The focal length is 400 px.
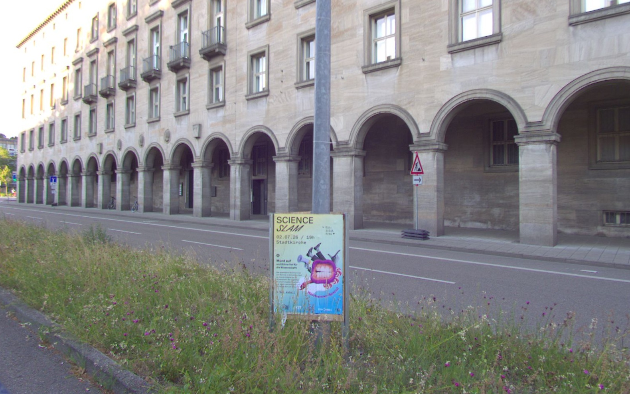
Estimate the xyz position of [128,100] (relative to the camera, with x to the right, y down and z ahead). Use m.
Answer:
(-14.63, -7.34, 30.37)

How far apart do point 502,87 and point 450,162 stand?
502 centimetres

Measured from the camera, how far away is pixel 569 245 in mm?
12460

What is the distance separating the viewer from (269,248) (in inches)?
470

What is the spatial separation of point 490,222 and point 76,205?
37339 millimetres

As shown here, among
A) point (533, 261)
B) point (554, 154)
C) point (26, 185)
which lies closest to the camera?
point (533, 261)

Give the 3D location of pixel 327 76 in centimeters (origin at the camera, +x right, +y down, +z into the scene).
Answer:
(11, -105, 353)

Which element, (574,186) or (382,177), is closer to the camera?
(574,186)

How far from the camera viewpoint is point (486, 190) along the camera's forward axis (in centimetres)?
1679

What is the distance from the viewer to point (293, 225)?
764 inches

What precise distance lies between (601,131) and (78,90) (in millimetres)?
41019

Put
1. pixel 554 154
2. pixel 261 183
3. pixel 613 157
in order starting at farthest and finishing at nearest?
pixel 261 183
pixel 613 157
pixel 554 154

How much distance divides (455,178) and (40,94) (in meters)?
47.5

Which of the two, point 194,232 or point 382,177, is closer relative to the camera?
point 194,232

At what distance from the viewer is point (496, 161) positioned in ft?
55.1

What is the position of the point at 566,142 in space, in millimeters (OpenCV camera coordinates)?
(9289, -1962, 15012)

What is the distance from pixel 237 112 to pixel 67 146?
1034 inches

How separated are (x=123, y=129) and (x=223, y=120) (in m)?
12.6

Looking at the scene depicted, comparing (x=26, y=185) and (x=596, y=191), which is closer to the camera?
(x=596, y=191)

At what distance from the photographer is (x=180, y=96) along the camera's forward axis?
2584 centimetres

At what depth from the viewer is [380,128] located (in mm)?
19947

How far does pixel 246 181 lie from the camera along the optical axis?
21.9 meters

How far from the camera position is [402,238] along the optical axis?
1445 cm
